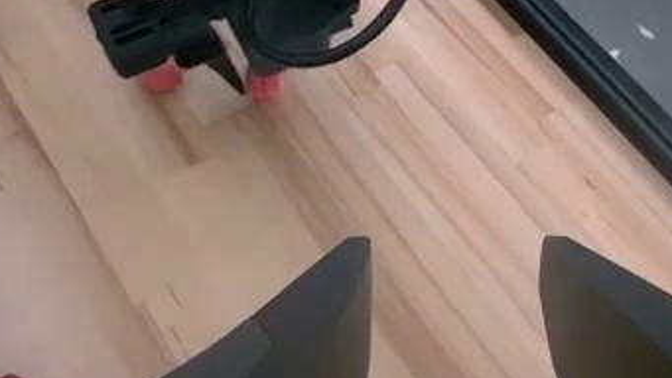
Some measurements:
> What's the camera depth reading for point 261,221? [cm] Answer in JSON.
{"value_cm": 42.8}
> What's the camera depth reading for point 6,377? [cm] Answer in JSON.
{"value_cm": 35.9}
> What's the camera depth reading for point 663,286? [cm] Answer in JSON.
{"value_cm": 45.6}
